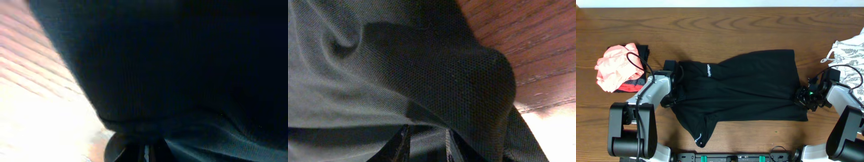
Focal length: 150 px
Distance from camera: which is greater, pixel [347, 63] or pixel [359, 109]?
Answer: pixel [359, 109]
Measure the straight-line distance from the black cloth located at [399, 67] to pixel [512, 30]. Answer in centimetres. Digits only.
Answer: 5.1
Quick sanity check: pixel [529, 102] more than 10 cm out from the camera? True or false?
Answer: False
